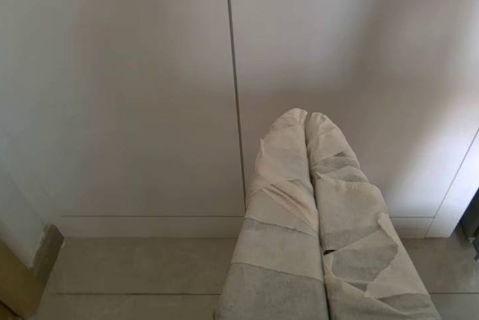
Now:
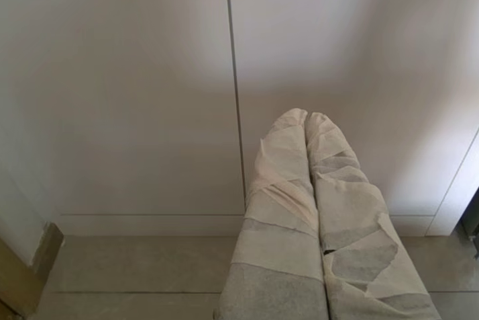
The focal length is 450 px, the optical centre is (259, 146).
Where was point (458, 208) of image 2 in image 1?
[458, 209]
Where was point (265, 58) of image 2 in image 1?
[265, 59]
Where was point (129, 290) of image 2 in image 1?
[129, 291]
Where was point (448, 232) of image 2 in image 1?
[448, 233]
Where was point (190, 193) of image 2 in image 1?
[191, 195]
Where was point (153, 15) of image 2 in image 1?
[154, 17]
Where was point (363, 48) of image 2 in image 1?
[362, 49]
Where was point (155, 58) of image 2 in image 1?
[156, 60]
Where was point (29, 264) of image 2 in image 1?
[30, 265]
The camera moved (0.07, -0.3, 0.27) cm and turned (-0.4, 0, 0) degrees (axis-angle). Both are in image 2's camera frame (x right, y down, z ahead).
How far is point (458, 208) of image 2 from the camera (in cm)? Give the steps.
In image 1: (458, 209)
Lens distortion: small
With the camera's turn undone = (458, 209) rotated by (0.4, 0, 0) degrees = (458, 206)
Shift in y = 206 - 208 = -2 px, too small to triangulate
Depth ~ 108.0 cm
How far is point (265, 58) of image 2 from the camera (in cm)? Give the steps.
In image 1: (265, 59)
Lens distortion: small
With the camera's turn undone = (265, 59) rotated by (0.4, 0, 0) degrees = (265, 56)
Shift in y = 56 - 58 = -2 px, too small to triangulate
Depth ~ 73.5 cm
